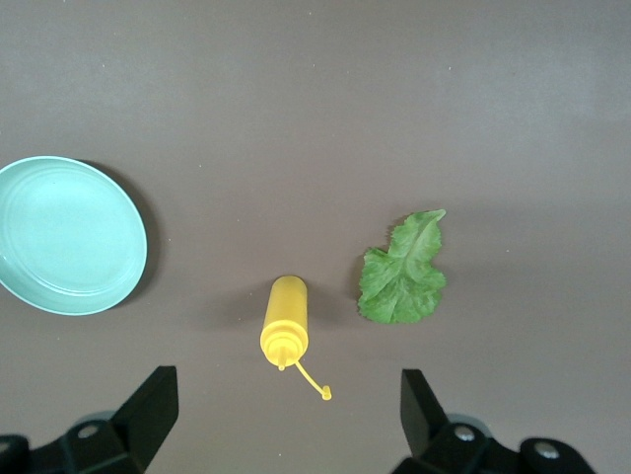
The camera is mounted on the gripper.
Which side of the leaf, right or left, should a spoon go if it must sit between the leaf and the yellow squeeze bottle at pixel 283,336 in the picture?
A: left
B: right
A: left
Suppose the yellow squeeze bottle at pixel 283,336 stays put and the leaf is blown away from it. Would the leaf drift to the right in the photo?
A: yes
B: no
A: yes
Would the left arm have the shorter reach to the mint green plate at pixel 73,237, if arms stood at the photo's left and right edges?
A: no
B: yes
B: yes
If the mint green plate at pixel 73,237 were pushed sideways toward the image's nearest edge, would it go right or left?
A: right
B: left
B: left
